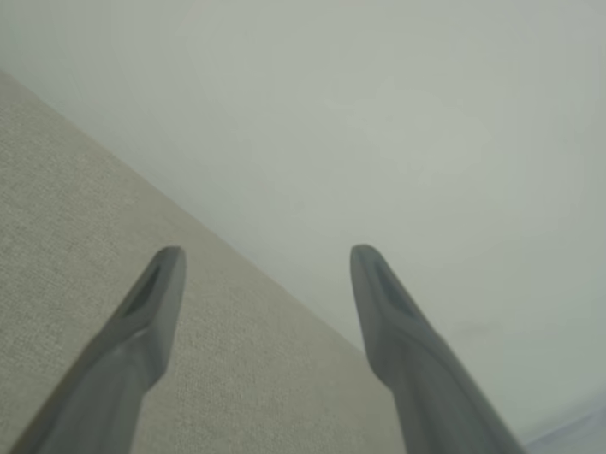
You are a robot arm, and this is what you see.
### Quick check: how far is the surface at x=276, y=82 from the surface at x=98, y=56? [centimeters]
23.2

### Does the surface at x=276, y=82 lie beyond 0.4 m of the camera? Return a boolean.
true

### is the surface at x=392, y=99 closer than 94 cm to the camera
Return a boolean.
true

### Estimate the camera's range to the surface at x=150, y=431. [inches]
9.3

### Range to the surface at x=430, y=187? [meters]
0.693

